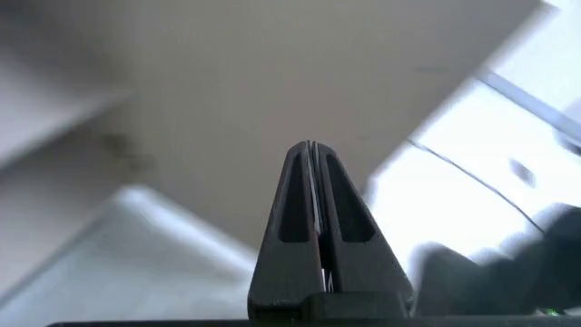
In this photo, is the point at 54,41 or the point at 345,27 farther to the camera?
the point at 54,41

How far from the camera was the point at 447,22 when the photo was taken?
23.7 cm

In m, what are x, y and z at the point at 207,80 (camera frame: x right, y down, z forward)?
(-0.095, -0.102, 0.341)

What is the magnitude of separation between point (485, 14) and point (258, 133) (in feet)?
0.851

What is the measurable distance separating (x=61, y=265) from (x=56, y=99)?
404 mm

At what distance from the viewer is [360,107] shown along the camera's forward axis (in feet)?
1.047

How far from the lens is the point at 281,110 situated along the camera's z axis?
0.348 meters

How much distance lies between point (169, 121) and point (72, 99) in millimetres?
117

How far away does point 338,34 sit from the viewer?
0.265 metres

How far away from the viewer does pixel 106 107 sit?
1.395 feet

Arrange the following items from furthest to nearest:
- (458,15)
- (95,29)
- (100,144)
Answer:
1. (100,144)
2. (95,29)
3. (458,15)

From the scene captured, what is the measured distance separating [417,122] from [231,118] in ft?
0.721

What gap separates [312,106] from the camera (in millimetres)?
333

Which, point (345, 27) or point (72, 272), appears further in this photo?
point (72, 272)

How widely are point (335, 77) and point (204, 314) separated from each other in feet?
1.957

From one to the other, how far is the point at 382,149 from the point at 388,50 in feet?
0.416

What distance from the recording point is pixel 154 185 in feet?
1.824

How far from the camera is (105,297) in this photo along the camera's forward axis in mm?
598

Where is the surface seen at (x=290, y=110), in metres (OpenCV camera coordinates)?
(0.001, -0.068, 0.344)

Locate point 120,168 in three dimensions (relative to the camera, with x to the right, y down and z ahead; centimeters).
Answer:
(-31.3, -0.1, 54.4)

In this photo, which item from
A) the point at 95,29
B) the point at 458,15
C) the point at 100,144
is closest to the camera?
the point at 458,15

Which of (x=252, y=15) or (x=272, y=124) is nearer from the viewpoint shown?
(x=252, y=15)

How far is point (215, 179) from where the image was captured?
0.489 m
